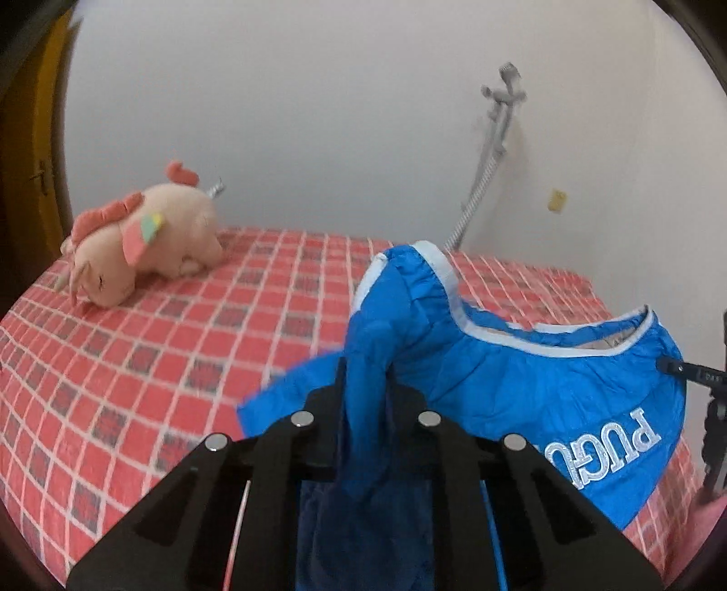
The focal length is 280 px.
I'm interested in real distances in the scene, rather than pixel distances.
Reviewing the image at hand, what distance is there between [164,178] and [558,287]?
1350mm

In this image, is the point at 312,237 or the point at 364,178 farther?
the point at 364,178

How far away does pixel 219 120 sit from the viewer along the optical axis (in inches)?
27.67

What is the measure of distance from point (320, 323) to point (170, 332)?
0.207 meters

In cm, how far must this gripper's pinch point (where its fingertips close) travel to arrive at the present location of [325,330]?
23.3

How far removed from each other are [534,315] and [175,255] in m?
0.647

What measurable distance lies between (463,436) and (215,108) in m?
1.054

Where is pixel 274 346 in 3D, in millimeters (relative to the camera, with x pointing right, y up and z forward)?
(-109, -57, 321)

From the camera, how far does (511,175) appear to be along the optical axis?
34.05 inches

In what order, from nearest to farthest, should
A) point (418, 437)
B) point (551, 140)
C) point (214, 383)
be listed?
point (418, 437), point (214, 383), point (551, 140)

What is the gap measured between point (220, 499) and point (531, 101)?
1.163 metres

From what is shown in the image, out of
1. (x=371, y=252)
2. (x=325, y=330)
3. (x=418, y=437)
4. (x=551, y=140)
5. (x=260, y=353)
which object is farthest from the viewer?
(x=551, y=140)

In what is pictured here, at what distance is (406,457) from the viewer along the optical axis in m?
0.063

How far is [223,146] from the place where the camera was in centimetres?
76.0

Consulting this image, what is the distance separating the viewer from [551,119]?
704mm

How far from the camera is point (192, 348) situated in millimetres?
289

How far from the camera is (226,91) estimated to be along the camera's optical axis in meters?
0.643

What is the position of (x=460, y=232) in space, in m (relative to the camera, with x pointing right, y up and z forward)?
(0.284, 0.198, 0.779)

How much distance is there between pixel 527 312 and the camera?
47.6cm

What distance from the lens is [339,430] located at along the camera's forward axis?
7.3 centimetres

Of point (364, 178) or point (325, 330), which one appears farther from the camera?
point (364, 178)

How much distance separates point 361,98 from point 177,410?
90.0cm

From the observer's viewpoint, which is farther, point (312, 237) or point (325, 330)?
point (312, 237)

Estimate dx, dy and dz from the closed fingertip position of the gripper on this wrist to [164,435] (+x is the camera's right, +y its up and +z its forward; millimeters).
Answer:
(-194, -97, 64)

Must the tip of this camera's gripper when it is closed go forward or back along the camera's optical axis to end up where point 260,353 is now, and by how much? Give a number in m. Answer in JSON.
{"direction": "forward", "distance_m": 0.177}

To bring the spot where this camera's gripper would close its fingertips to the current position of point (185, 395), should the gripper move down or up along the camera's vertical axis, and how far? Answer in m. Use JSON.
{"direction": "down", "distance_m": 0.067}

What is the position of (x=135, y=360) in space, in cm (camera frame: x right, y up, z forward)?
(-27.9, -7.5, 24.9)
